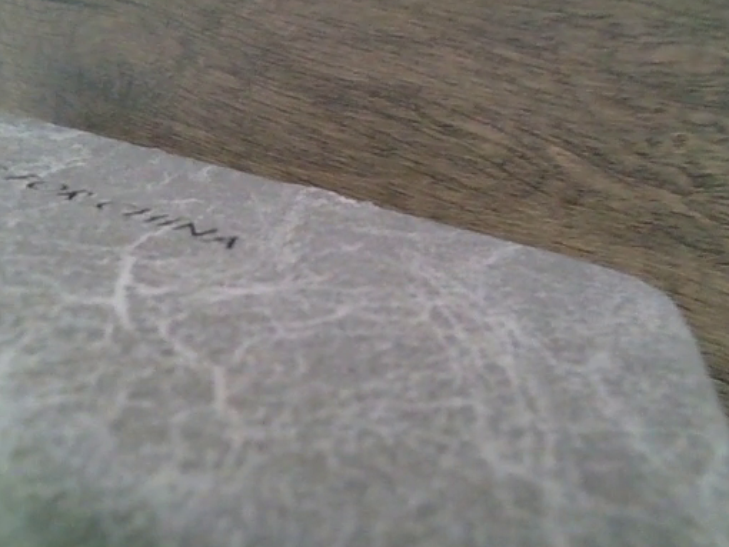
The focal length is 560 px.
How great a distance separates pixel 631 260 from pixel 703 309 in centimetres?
1.3

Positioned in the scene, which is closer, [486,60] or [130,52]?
[486,60]

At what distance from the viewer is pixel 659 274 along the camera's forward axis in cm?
9.2

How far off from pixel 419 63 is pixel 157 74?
5.9 centimetres

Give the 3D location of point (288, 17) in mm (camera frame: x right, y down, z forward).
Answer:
(-15, -50, 109)

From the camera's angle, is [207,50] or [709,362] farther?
[207,50]

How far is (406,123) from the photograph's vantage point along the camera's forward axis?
0.103 metres

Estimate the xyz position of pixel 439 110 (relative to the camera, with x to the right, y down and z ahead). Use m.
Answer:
(0.013, -0.029, 0.101)

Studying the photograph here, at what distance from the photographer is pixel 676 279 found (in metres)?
0.092

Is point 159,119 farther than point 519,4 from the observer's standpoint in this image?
Yes

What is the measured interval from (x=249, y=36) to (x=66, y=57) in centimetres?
5.1

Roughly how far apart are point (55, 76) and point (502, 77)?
0.106 meters

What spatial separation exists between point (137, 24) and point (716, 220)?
0.392 ft

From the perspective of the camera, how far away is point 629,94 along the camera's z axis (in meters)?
0.091

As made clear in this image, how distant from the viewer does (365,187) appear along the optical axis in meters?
0.108

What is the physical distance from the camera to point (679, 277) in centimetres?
9.1

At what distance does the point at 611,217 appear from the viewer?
0.094m

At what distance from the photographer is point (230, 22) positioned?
11.3 centimetres

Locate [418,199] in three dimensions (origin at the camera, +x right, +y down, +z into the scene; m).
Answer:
(0.010, -0.014, 0.105)

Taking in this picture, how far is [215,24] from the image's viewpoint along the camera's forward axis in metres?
0.115
